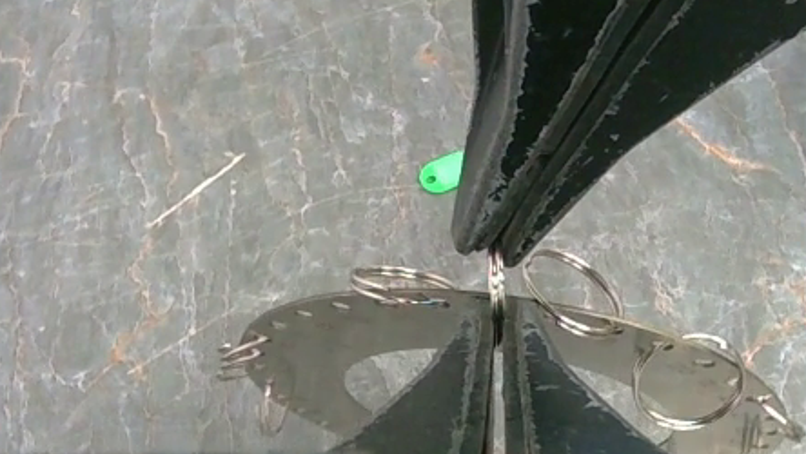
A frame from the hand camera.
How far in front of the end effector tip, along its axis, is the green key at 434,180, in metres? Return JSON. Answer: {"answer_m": 0.229}
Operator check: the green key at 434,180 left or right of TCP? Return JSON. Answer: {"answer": "left"}
